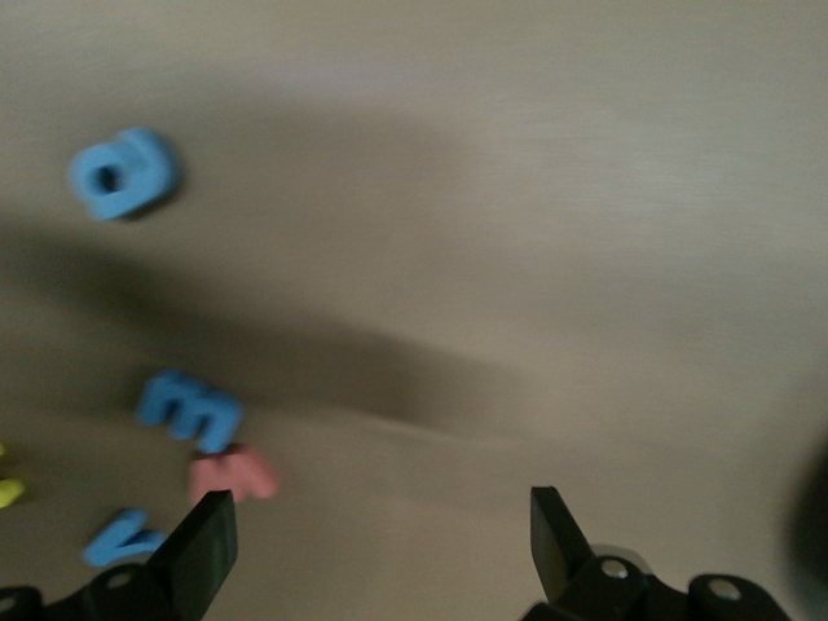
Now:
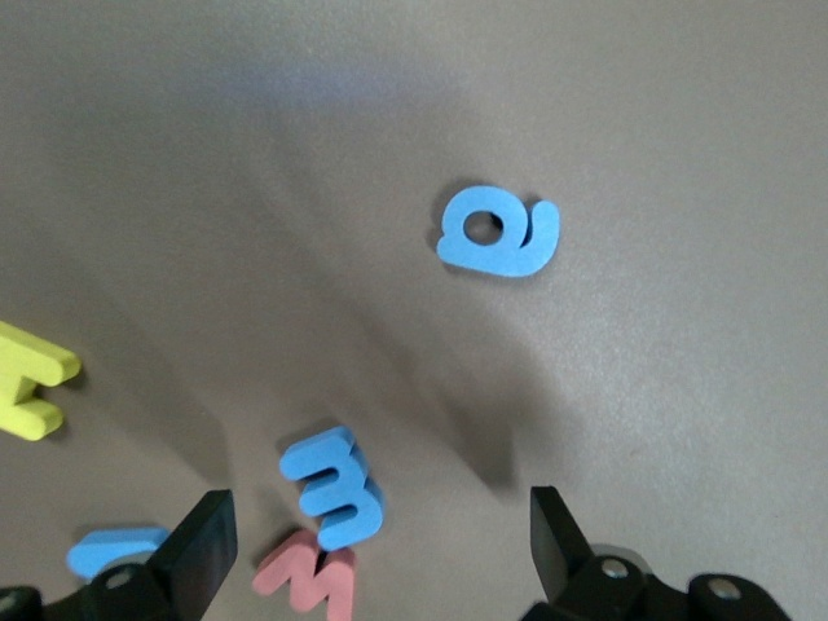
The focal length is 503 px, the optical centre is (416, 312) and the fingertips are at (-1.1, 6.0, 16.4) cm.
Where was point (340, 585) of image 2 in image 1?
[253, 472]
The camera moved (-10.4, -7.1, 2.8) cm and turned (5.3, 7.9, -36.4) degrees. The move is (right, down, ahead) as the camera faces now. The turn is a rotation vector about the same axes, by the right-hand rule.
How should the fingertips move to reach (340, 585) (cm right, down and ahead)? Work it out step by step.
Match in image 1: (253, 472)
Lens distortion: small
Corrected for the turn = (253, 472) rotated by (-5.3, -7.9, 36.4) degrees = (85, 370)
Disparity in x = 85 - 340 = -255 px
Pixels from centre = 85 - 416 = -331 px
Depth = (focal length · move right - pixels from centre · move ahead) / disparity = (503 · (-10.4) - (-331) · 2.8) / (-255) = (-5231.2 - (-926.8)) / (-255) = -4304.4 / (-255) = 16.9 cm
Right of the camera = (x - centre x) · depth / focal length = (340 - 416) · 16.9 / 503 = -2.6 cm
Down from the camera = (y - centre y) · depth / focal length = (585 - 312) · 16.9 / 503 = 9.2 cm
Offset = (right, down, depth) - fingertips = (-2.6, 9.2, 16.9) - (-1.1, 6.0, 16.4) = (-1.5, 3.2, 0.5) cm
If I closed now, would that point be between the fingertips? no
